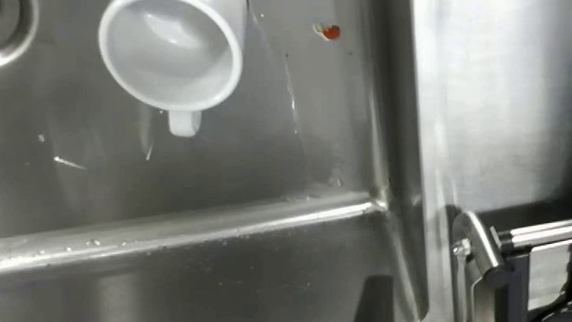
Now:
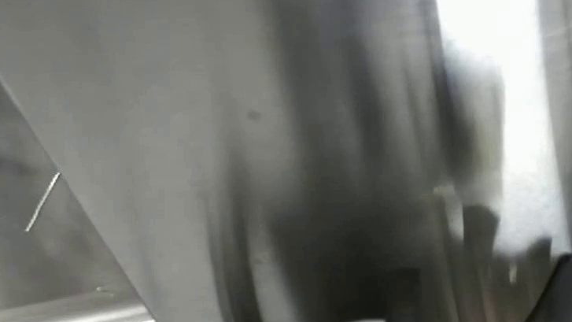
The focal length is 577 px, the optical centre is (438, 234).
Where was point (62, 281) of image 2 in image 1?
[263, 187]
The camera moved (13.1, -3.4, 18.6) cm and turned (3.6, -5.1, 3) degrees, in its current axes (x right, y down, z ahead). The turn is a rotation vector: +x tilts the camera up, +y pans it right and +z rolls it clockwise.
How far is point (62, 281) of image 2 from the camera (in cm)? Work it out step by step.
Same point in image 1: (263, 187)
Lens distortion: small
With the camera's turn undone = (263, 187) rotated by (-3.6, 5.1, -3) degrees = (317, 232)
Shift in x = 317 - 62 = 255 px
Pixels from centre = 317 - 438 = -121 px
Depth = (focal length * move right - pixels from centre * move ahead) / shift = (577 * 13.1 - (-121) * 18.6) / 255 = (7558.7 - (-2250.6)) / 255 = 9809.3 / 255 = 38.5 cm
